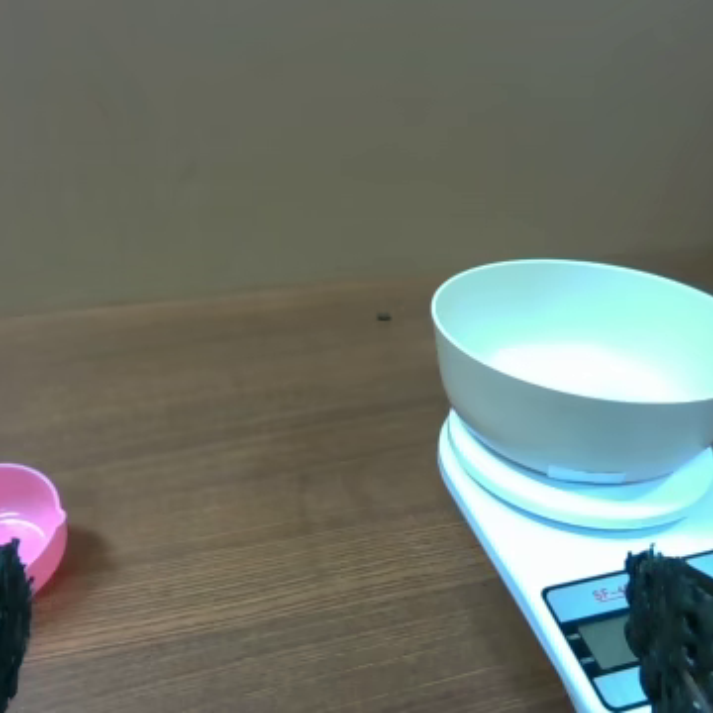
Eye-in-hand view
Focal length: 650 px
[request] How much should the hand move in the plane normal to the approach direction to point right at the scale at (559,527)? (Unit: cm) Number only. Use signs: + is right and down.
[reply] 10.6, 13.9
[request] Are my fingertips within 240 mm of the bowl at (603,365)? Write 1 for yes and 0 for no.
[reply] 0
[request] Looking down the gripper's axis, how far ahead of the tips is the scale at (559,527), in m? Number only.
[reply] 0.173
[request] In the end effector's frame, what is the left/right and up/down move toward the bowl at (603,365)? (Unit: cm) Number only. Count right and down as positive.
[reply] 16.6, 11.1
